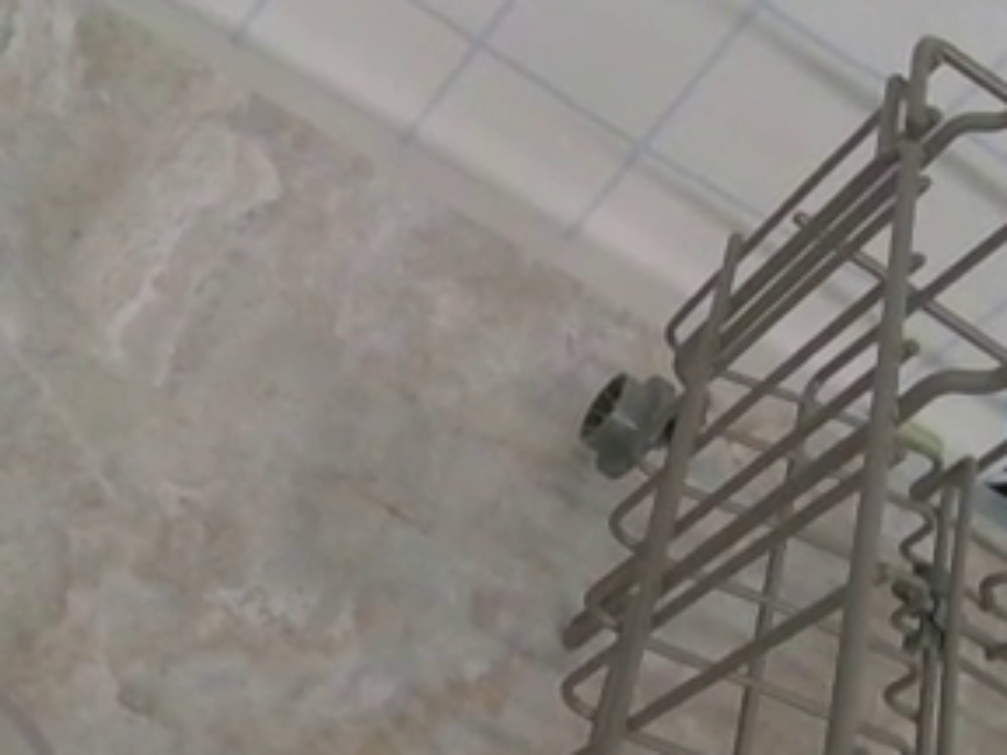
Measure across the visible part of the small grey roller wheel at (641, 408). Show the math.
True size ≈ 3.3 cm
Endpoints: (594, 455), (669, 381)
Size in pixels = √((669 - 594)² + (455 - 381)²) = 105 px
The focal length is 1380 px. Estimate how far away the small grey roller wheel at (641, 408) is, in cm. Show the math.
Distance = focal length × true size / size in pixels = 1380 × 3.3 / 105 = 43.4 cm
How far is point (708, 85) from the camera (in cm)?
48.8
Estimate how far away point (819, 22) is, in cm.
46.0
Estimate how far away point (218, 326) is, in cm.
42.0
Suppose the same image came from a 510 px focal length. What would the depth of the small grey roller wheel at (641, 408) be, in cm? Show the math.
Distance = focal length × true size / size in pixels = 510 × 3.3 / 105 = 16.0 cm
